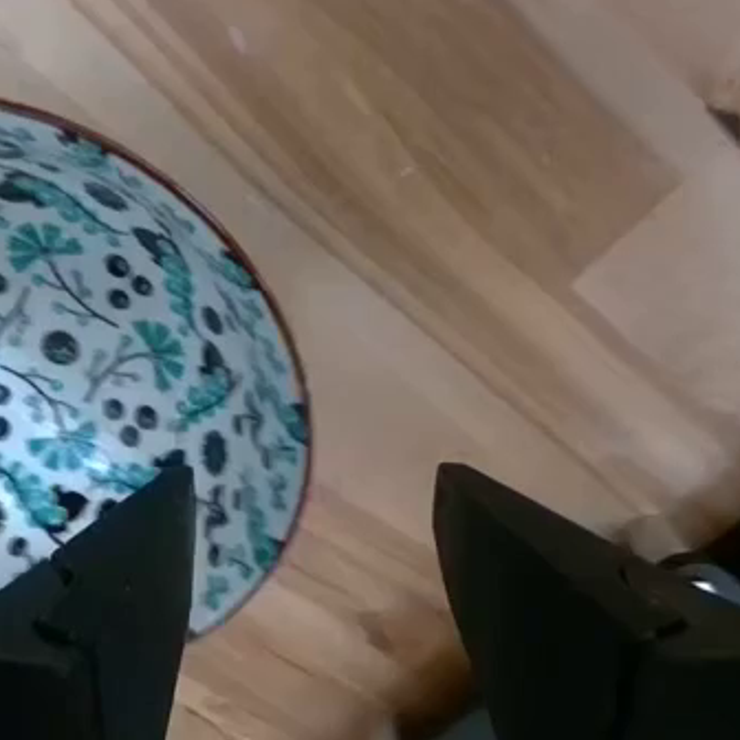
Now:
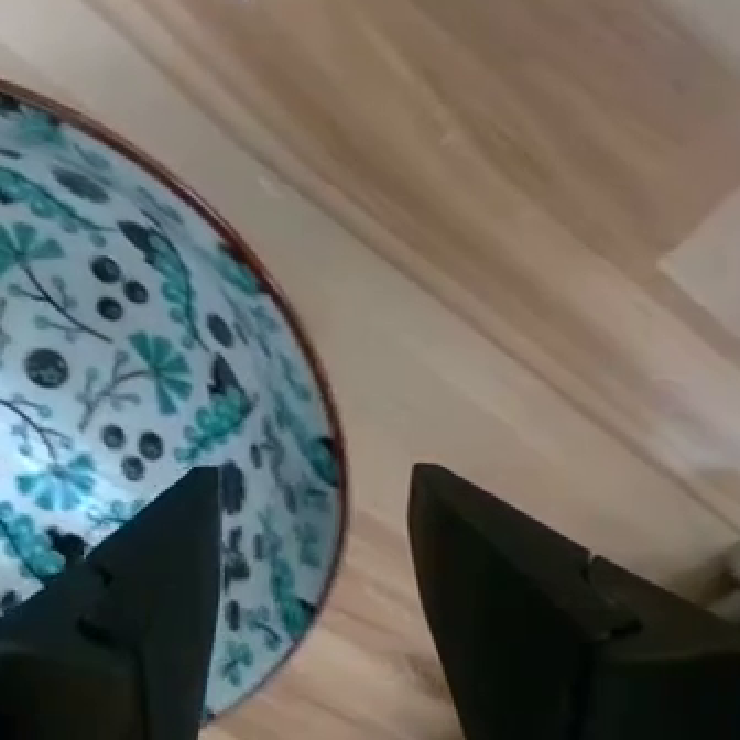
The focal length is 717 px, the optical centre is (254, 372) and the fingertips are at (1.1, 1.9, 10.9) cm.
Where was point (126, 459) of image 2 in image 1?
[124, 428]
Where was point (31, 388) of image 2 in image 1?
[46, 364]
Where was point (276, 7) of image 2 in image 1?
[273, 60]
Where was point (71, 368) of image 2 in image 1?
[81, 349]
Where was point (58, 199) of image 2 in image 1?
[85, 206]
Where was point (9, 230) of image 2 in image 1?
[39, 229]
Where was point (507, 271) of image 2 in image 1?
[450, 284]
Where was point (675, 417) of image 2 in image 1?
[584, 412]
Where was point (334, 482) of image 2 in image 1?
[303, 440]
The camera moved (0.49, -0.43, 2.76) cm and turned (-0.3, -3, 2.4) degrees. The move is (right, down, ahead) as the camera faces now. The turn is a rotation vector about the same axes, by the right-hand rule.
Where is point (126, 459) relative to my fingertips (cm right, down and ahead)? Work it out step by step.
Match in image 1: (124, 428)
Lens distortion: small
Corrected for the turn = (124, 428) rotated by (0.3, 3, -2.4) degrees = (165, 428)
Parallax in x = 165 - 126 = 39 px
Pixels from centre = 165 - 254 = -89 px
Depth = (focal length × move right - pixels from centre × move ahead) / parallax = (717 × 0.49 - (-89) × 2.76) / 39 = (351.33 - (-245.64)) / 39 = 596.97 / 39 = 15.3 cm
Right of the camera = (x - centre x) × depth / focal length = (126 - 254) × 15.3 / 717 = -2.7 cm
Down from the camera = (y - centre y) × depth / focal length = (459 - 372) × 15.3 / 717 = 1.9 cm
Offset = (right, down, depth) - fingertips = (-2.7, 1.9, 15.3) - (1.1, 1.9, 10.9) = (-3.8, 0.0, 4.4) cm
Between the fingers? no
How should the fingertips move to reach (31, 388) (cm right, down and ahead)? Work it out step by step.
Match in image 1: (46, 364)
Lens distortion: small
Corrected for the turn = (46, 364) rotated by (0.3, 3, -2.4) degrees = (86, 368)
Parallax in x = 86 - 31 = 55 px
Pixels from centre = 86 - 254 = -168 px
Depth = (focal length × move right - pixels from centre × move ahead) / parallax = (717 × 0.49 - (-168) × 2.76) / 55 = (351.33 - (-463.68)) / 55 = 815.01 / 55 = 14.8 cm
Right of the camera = (x - centre x) × depth / focal length = (31 - 254) × 14.8 / 717 = -4.6 cm
Down from the camera = (y - centre y) × depth / focal length = (388 - 372) × 14.8 / 717 = 0.3 cm
Offset = (right, down, depth) - fingertips = (-4.6, 0.3, 14.8) - (1.1, 1.9, 10.9) = (-5.7, -1.6, 3.9) cm
Between the fingers? no
